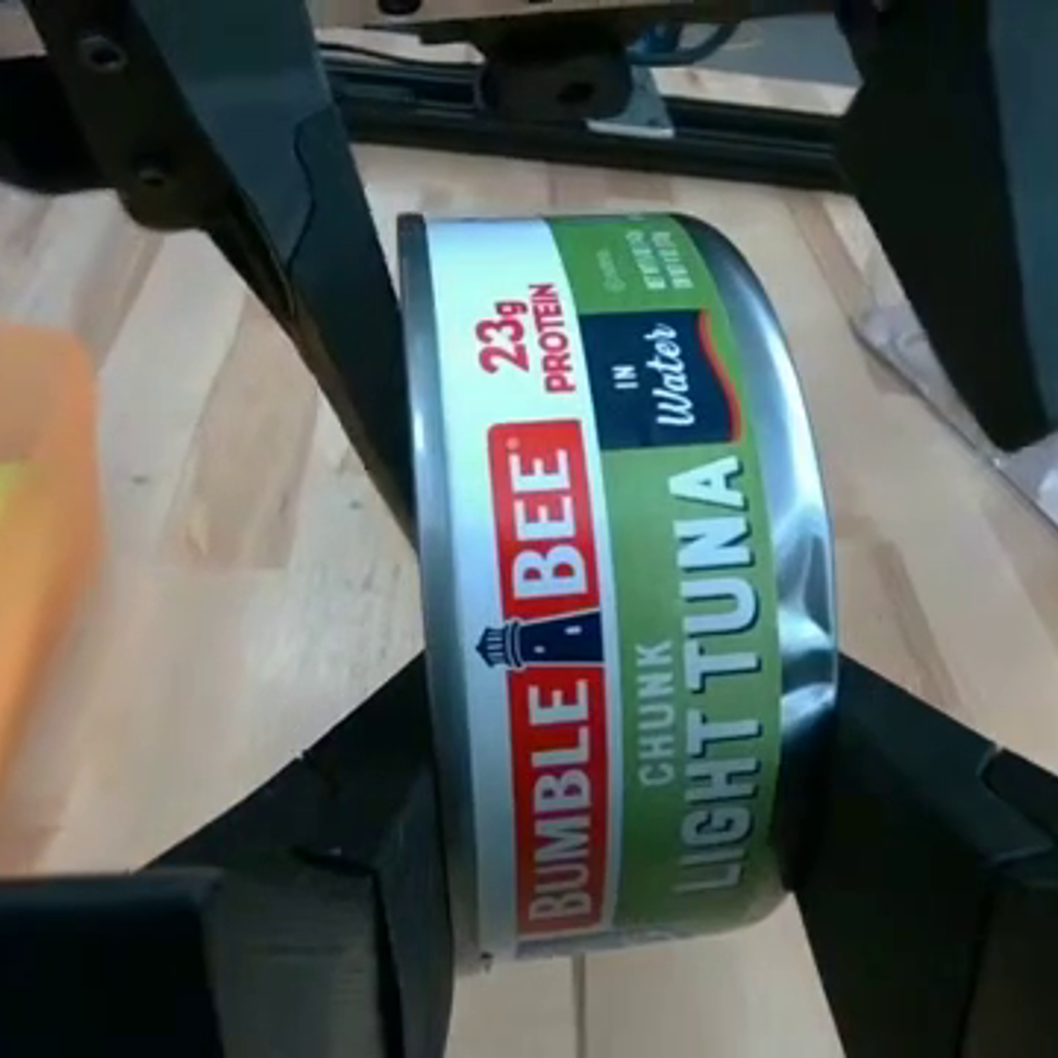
Find the depth of the Bumble Bee tuna can. Answer: 80 mm
What's the physical length of the Bumble Bee tuna can? Answer: 72 mm
52 mm of clearance, enough for the Bumble Bee tuna can? Answer yes or no. Answer: yes
